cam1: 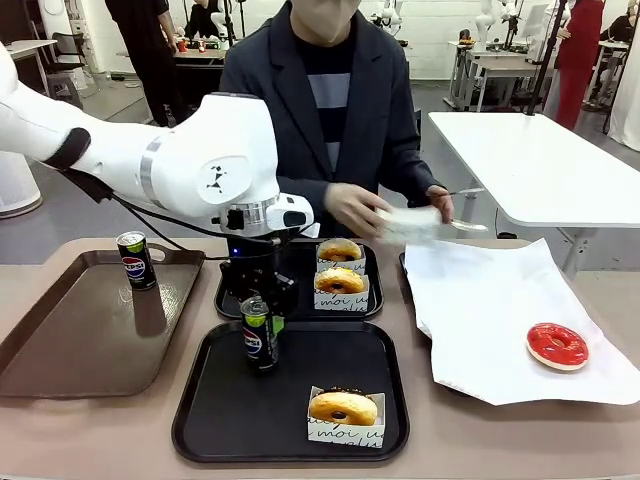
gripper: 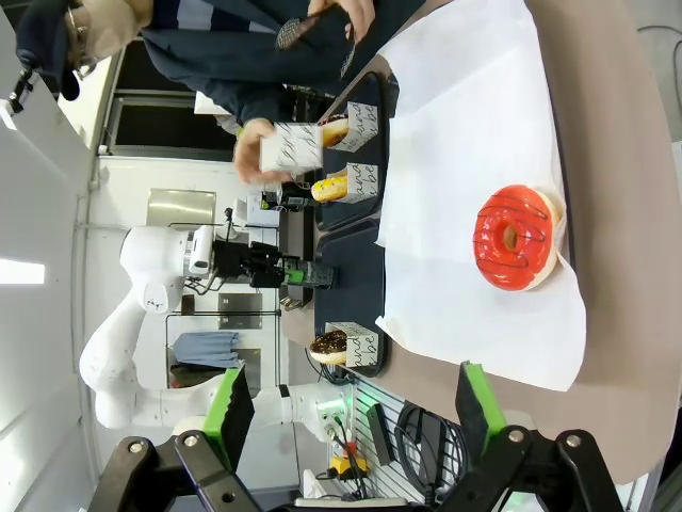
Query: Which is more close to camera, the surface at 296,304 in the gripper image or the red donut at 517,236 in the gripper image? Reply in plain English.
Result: That would be the red donut at 517,236 in the gripper image.
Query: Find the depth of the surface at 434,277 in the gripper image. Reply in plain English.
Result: The camera is 458 millimeters from the surface at 434,277 in the gripper image.
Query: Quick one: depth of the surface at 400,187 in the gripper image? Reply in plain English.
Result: The depth is 512 millimeters.
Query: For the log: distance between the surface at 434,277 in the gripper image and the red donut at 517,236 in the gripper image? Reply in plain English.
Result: ~163 millimeters
